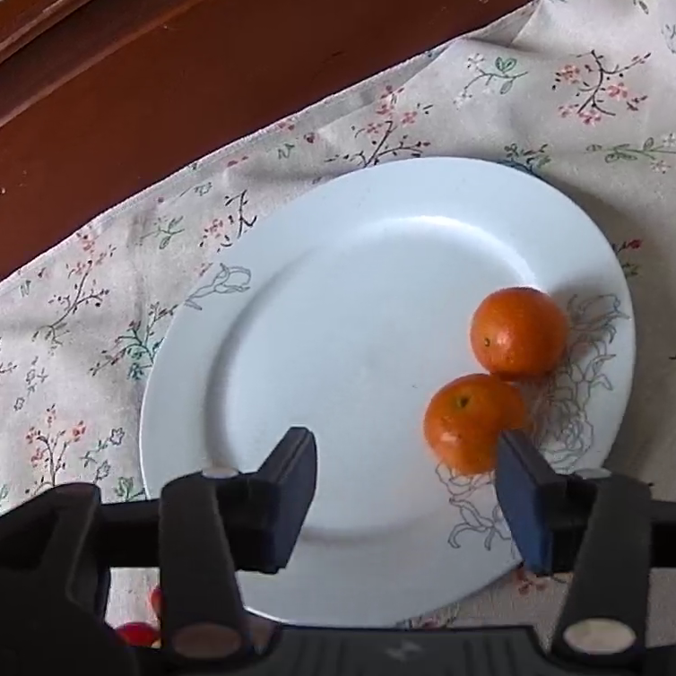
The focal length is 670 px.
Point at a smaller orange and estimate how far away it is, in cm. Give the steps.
Location: (478, 406)
Edge pixels: (440, 461), (504, 380)
Apparent span = √((504 - 440)² + (461 - 380)²) = 103 px
Actual span ≈ 3.3 cm
Depth = focal length · actual span / apparent span = 670 · 3.3 / 103 = 21.5 cm
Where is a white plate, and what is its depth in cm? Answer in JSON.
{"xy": [333, 317], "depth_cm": 28.3}
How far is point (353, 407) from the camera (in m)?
0.251
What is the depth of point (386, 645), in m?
0.056
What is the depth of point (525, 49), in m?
0.344
